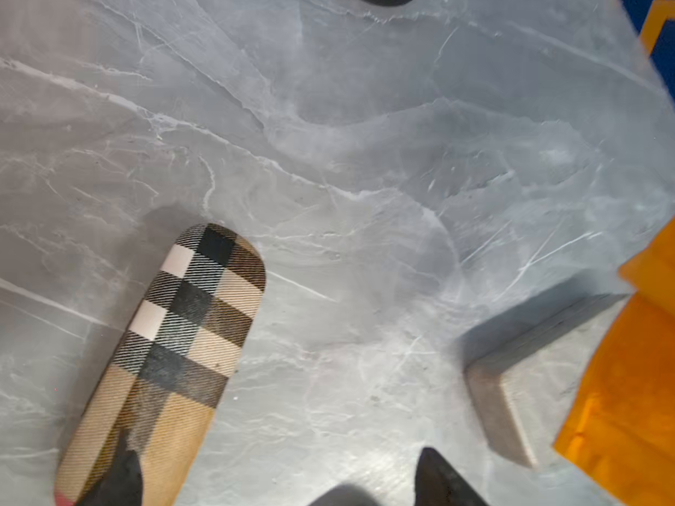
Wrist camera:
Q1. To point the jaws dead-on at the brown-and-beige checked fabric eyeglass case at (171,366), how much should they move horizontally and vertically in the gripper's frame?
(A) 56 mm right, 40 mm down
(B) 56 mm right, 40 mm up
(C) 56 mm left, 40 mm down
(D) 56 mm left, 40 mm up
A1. (C)

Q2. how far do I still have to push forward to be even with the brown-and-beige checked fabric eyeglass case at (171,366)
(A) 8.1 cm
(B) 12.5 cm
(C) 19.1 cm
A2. (A)

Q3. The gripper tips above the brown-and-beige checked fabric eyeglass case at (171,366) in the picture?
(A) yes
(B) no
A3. (B)

